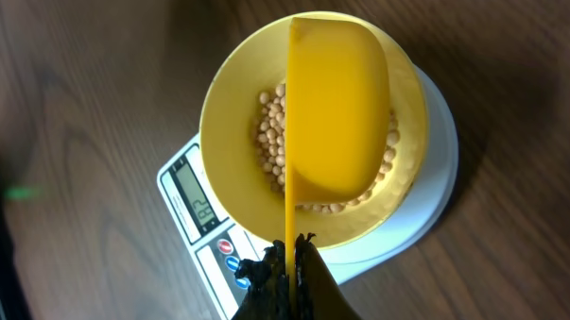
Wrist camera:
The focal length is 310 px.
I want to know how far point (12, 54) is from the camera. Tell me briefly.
Around 38.8 centimetres.
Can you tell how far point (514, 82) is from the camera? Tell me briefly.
Looks like 19.0 centimetres.
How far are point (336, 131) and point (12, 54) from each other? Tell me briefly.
About 48.6 centimetres apart.
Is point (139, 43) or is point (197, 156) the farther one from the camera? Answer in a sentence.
I'd go with point (139, 43).
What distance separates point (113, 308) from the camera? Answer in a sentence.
I'd say 30.2 centimetres.
